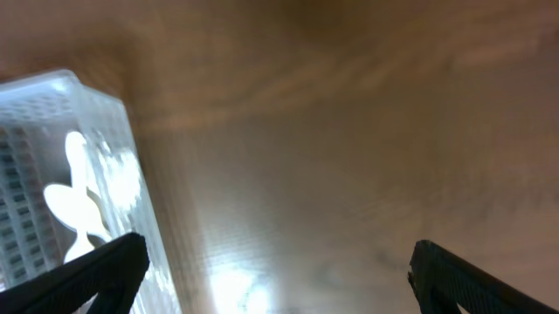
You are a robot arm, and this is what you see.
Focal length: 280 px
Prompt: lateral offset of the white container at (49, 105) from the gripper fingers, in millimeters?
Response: Left 216 mm

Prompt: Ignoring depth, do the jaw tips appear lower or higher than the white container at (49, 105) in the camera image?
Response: Lower

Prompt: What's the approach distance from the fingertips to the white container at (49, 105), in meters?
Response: 0.187 m

